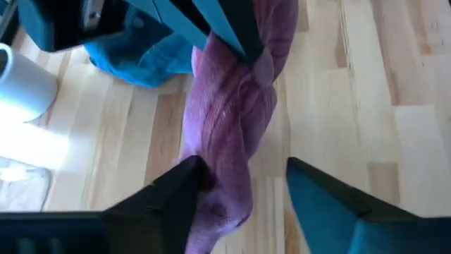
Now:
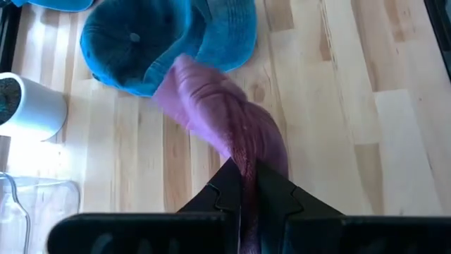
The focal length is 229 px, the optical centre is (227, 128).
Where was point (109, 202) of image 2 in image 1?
[80, 197]
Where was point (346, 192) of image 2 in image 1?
hidden
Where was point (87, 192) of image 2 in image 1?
[59, 184]
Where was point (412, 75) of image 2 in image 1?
[440, 90]
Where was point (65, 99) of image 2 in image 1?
[57, 82]
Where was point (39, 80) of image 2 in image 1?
[35, 60]
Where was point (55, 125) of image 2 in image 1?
[41, 106]
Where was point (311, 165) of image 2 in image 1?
hidden
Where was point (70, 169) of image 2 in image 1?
[47, 157]
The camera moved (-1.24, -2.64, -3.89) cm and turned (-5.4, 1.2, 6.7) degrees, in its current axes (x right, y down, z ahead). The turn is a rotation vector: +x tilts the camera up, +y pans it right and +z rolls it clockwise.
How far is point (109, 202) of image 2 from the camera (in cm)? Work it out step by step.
In image 1: (80, 197)
Lens distortion: small
Without the rotation = (80, 197) rotated by (5.4, -1.2, -6.7) degrees = (85, 191)
Disparity in x = 85 - 109 = -24 px
Pixels from centre = 85 - 227 = -142 px
Depth = (focal length * move right - pixels from centre * move ahead) / disparity = (229 * (-1.24) - (-142) * (-3.89)) / (-24) = (-283.96 - 552.38) / (-24) = -836.34 / (-24) = 34.8 cm
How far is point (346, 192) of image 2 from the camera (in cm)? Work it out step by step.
In image 1: hidden, so can't triangulate
Depth: about 29.1 cm
